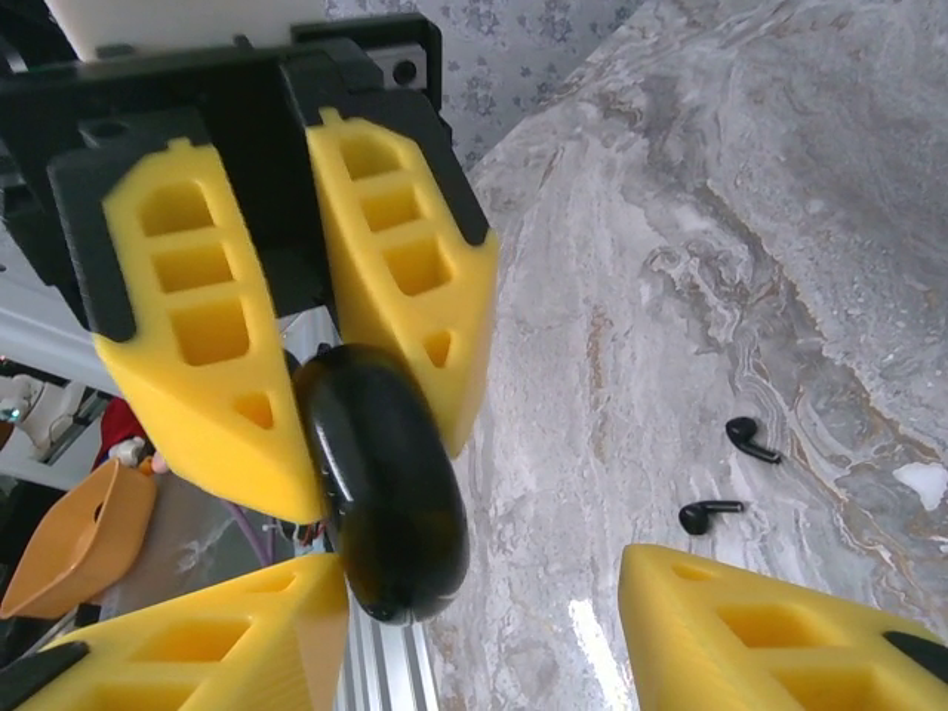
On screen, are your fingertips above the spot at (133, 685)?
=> yes
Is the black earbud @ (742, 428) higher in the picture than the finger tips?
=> yes
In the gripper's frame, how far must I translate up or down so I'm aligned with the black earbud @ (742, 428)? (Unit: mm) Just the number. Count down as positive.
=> 100
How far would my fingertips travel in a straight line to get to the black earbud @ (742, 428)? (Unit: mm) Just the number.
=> 261
